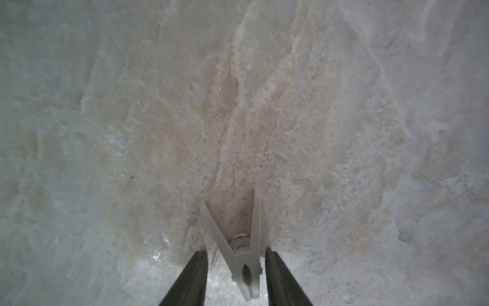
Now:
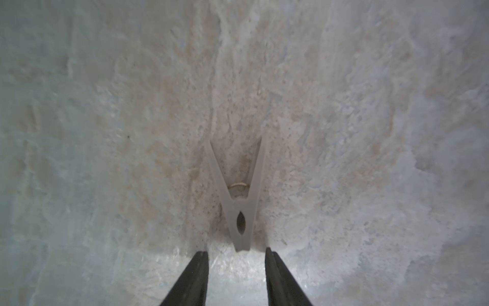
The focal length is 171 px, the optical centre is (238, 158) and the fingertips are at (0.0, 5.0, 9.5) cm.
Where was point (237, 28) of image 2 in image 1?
[253, 93]
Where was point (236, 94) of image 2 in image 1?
[244, 152]
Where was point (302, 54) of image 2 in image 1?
[310, 125]
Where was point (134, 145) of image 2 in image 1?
[137, 186]
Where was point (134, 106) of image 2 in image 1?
[143, 149]
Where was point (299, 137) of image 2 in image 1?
[297, 199]
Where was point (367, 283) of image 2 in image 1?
out of view
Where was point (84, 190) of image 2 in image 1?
[77, 222]
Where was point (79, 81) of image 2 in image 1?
[90, 118]
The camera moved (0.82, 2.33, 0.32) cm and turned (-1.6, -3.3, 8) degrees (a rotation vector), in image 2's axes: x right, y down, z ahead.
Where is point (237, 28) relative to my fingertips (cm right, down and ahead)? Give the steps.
In image 1: (253, 93)
Lens distortion: small
Corrected for the turn = (253, 93) rotated by (1.6, 3.3, -8) degrees = (253, 85)
Parallax in y = 85 - 28 = 57 px
Pixels from centre = 85 - 158 = -73 px
Depth = (focal length * move down - pixels from centre * move ahead) / parallax = (171 * 2.33 - (-73) * 0.32) / 57 = (398.43 - (-23.36)) / 57 = 421.79 / 57 = 7.4 cm
Right of the camera: about -0.1 cm
Down from the camera: about -5.3 cm
Offset = (right, down, depth) - fingertips = (-0.1, -5.3, 7.4) - (0.0, 5.0, 9.5) = (-0.1, -10.3, -2.1) cm
If I closed now, would that point be between the fingertips? no
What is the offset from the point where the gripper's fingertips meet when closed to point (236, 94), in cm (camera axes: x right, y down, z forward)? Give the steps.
In image 1: (244, 152)
Lens distortion: small
Corrected for the turn = (244, 152) rotated by (1.6, 3.3, -8) degrees = (253, 146)
Parallax in y = 146 - 94 = 52 px
Pixels from centre = 146 - 158 = -12 px
Depth = (focal length * move down - pixels from centre * move ahead) / parallax = (171 * 2.33 - (-12) * 0.32) / 52 = (398.43 - (-3.84)) / 52 = 402.27 / 52 = 7.7 cm
Right of the camera: about -0.1 cm
Down from the camera: about -2.7 cm
Offset = (right, down, depth) - fingertips = (-0.1, -2.7, 7.7) - (0.0, 5.0, 9.5) = (-0.1, -7.7, -1.8) cm
If I closed now, would that point be between the fingertips? no
